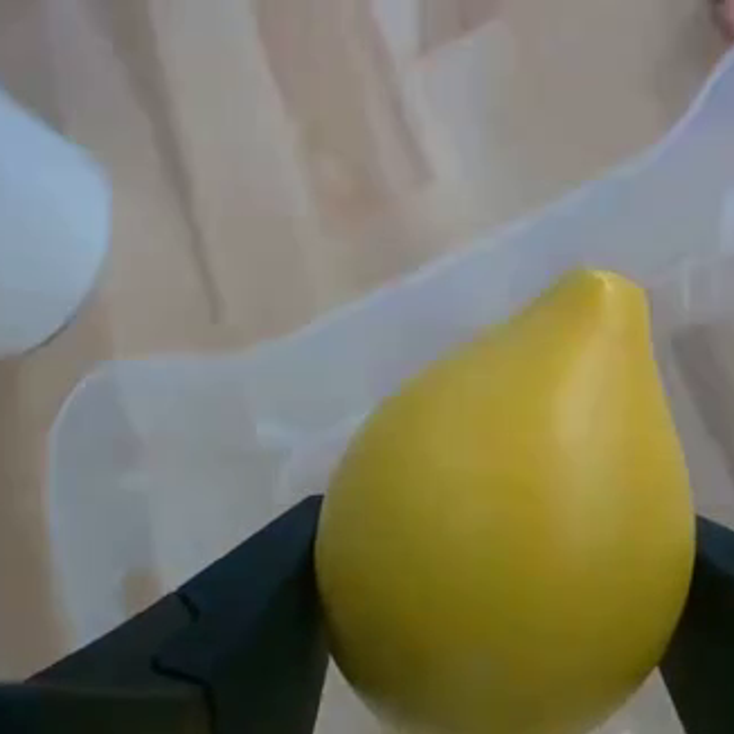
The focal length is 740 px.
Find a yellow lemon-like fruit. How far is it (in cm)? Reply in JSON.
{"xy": [509, 525], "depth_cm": 7.2}
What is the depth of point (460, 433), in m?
0.076
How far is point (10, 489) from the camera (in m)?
0.266
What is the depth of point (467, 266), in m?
0.230
